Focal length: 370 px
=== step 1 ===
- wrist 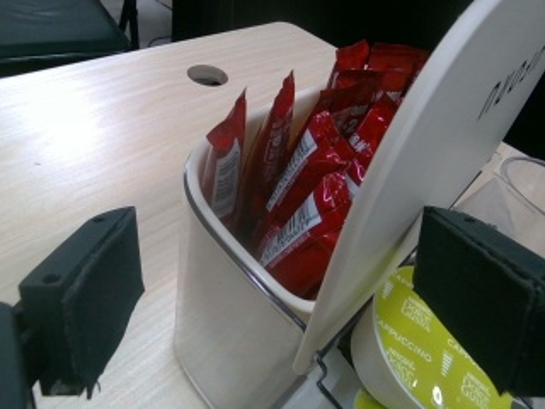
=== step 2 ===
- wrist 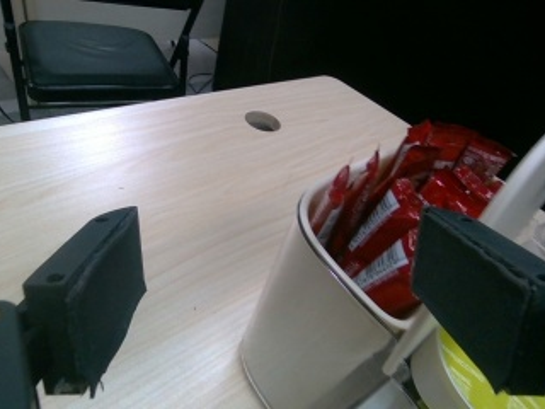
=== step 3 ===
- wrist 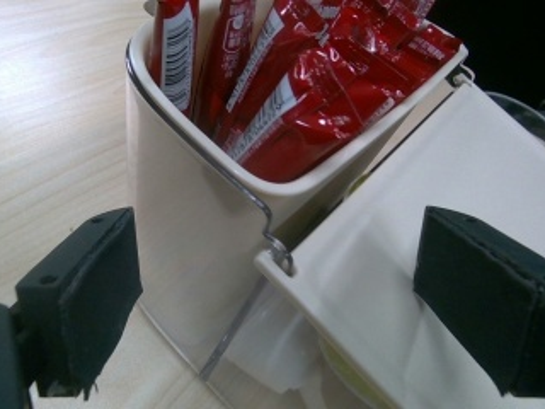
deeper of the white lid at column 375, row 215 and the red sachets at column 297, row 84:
white lid
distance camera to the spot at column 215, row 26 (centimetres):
11
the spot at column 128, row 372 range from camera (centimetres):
17
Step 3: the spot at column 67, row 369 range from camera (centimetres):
6
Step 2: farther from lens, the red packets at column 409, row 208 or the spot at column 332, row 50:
spot at column 332, row 50
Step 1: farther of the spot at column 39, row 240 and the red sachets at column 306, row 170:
spot at column 39, row 240
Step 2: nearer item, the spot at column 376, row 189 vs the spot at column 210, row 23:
spot at column 376, row 189
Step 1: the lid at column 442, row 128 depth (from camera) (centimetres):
7
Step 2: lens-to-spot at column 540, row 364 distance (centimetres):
7
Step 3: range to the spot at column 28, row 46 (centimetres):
28
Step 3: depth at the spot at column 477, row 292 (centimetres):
8
